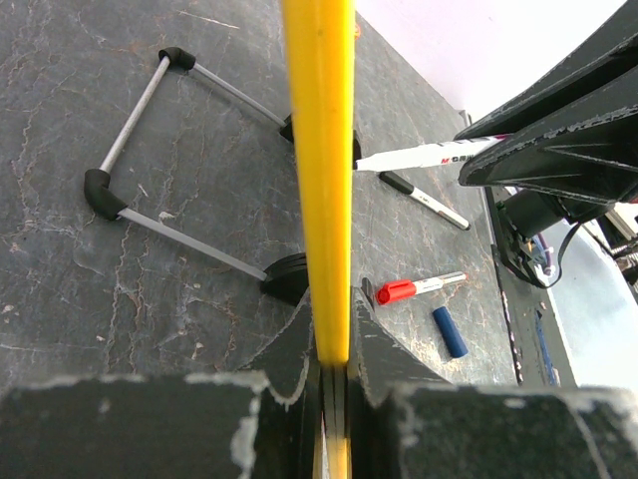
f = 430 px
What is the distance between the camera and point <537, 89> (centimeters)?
Depth: 18.2 cm.
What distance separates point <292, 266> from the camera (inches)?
Point <292, 266> sits about 9.7 in away.
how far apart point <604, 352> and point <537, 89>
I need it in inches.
They're about 22.0 in apart.
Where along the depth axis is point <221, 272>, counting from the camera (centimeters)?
Roughly 23.5 cm.
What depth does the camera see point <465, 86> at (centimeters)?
77.8 cm, roughly.
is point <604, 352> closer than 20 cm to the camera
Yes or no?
No.
